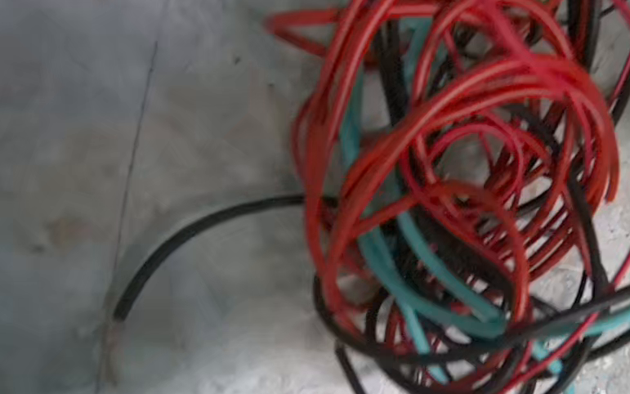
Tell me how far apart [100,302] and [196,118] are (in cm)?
5.1

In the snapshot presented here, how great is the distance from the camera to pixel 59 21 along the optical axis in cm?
16.2

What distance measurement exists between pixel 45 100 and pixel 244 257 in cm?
5.7

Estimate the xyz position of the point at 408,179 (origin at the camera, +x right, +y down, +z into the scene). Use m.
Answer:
(0.024, -0.004, 0.139)

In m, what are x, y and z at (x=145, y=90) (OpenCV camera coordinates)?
(-0.040, -0.024, 0.165)

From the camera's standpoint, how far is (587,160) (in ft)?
0.457

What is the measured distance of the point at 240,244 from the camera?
168 mm

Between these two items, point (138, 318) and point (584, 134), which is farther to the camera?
point (138, 318)

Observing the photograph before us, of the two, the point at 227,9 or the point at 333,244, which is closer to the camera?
the point at 333,244

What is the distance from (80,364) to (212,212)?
1.89 inches

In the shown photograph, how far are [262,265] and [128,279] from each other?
0.033m

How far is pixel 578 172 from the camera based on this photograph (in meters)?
0.144

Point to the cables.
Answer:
(464, 155)

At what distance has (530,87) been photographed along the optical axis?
0.125m

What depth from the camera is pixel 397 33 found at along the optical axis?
148mm

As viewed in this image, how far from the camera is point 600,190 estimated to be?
138mm

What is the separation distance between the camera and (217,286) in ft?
0.545
